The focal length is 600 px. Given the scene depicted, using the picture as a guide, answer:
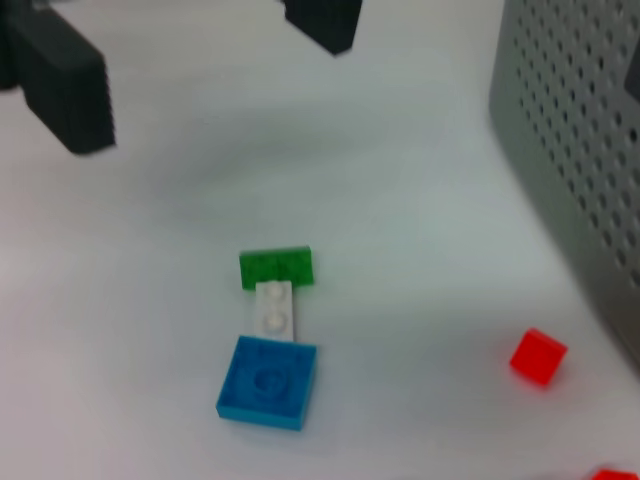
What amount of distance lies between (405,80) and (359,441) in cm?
24.0

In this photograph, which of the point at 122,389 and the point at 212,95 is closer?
the point at 122,389

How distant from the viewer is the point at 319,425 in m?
0.23

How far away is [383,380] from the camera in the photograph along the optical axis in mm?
240

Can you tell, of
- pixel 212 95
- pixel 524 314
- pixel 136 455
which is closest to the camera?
pixel 136 455

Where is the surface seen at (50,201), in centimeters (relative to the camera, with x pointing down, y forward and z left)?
(-2.2, 31.5, 14.2)

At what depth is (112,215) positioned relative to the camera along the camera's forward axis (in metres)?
0.31

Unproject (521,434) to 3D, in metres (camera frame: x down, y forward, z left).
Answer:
(0.070, 0.225, -0.072)

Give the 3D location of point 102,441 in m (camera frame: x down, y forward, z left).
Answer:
(0.073, 0.226, 0.083)

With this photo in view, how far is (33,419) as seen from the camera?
0.23 m

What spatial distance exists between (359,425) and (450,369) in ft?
0.14

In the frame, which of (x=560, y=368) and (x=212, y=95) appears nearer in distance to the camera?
(x=560, y=368)

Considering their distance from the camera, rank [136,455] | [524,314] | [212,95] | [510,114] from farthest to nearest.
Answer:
[212,95] → [510,114] → [524,314] → [136,455]

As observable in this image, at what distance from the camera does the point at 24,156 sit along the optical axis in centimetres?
34.1

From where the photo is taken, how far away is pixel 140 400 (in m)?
0.24

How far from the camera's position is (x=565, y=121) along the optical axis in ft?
0.84

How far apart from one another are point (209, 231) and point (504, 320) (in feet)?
0.47

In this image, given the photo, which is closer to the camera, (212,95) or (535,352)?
(535,352)

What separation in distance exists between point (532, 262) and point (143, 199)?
0.20m

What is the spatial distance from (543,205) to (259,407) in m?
0.16

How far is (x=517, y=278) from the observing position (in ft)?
0.90

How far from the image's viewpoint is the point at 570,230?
265mm

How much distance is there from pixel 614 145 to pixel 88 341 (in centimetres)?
22.2
